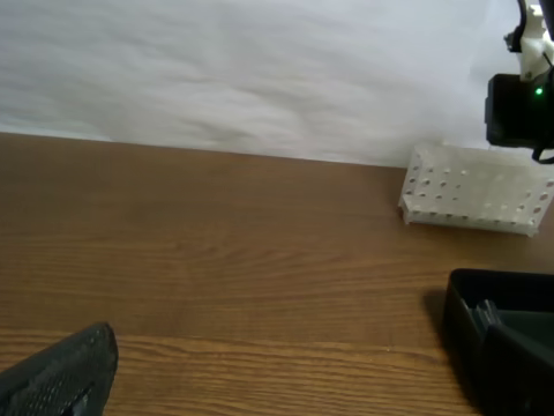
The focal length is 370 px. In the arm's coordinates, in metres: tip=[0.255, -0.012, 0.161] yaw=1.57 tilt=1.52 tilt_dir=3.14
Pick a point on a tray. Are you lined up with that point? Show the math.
Tray: at (463, 318)
Where the gripper would land if lowered vertically: below the picture
Error right in the picture ≈ 0.146 m
Error up in the picture ≈ 0.156 m
Picture right, in the arm's axes = (cos(yaw), sin(yaw)) = (cos(1.57), sin(1.57)) = (0.001, 1.000)
Picture up, in the arm's axes = (-sin(yaw), cos(yaw)) = (-1.000, 0.001)
Move = error right × picture right + error up × picture up = 0.146 × (0.001, 1.000) + 0.156 × (-1.000, 0.001) = (-0.156, 0.146) m
Goal = tip + move = (0.255, -0.012) + (-0.156, 0.146) = (0.099, 0.134) m
Length of the move = √((-0.156)² + 0.146²) = 0.214 m
Lined up (within 0.02 m)? 0.214 ≥ 0.02, so no
